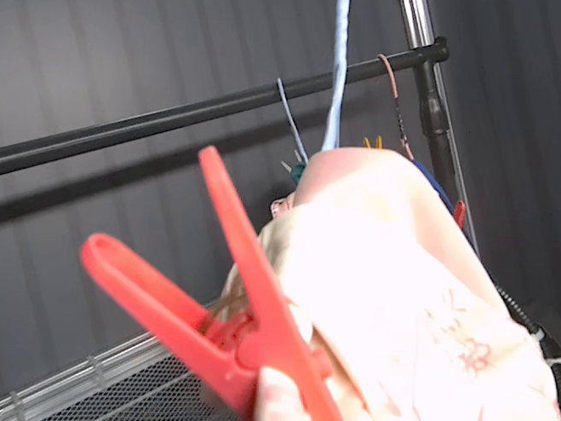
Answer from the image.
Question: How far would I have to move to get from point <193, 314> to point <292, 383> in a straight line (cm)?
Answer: 2.2 centimeters.

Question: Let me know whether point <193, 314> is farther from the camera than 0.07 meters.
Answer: Yes.

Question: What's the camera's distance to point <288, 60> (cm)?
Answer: 84.1 centimeters.

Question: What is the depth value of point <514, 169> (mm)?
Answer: 939 millimeters.

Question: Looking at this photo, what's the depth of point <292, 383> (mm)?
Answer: 101 millimeters.

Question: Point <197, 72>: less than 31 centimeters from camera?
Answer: No.

